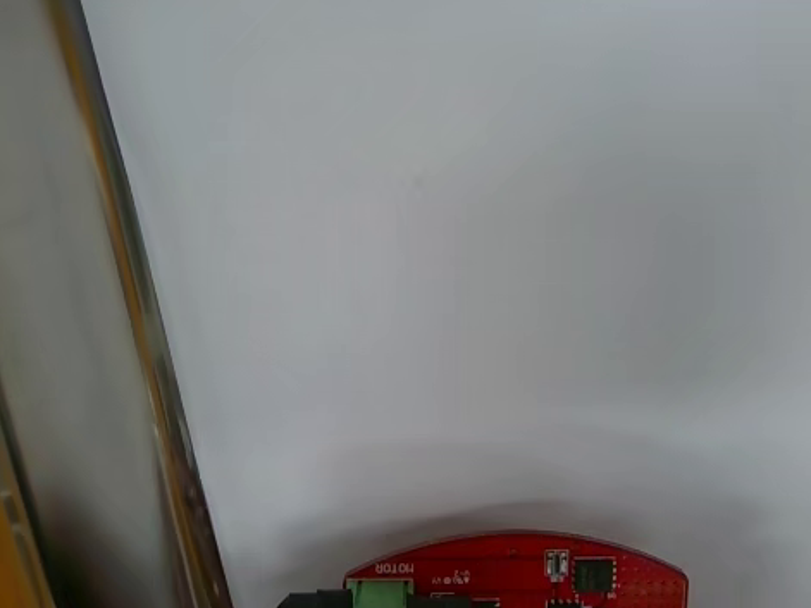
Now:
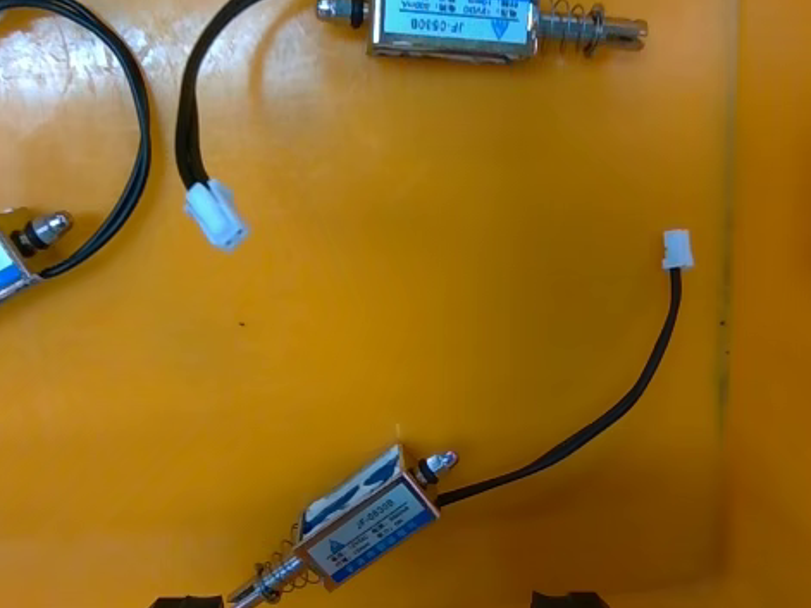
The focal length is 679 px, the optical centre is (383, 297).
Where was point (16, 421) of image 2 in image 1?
out of view
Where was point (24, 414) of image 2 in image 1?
out of view
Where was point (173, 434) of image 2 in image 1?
out of view
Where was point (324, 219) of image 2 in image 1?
out of view
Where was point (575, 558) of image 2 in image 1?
out of view
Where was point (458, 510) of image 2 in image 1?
out of view
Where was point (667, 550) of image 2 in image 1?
out of view
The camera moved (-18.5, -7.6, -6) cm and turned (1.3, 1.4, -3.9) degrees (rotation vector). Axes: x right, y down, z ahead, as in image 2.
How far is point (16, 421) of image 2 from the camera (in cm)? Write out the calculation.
Match in image 1: out of view, so can't triangulate
Depth ≈ 14.8 cm
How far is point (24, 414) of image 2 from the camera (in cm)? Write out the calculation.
Match in image 1: out of view, so can't triangulate
Depth ≈ 14.8 cm
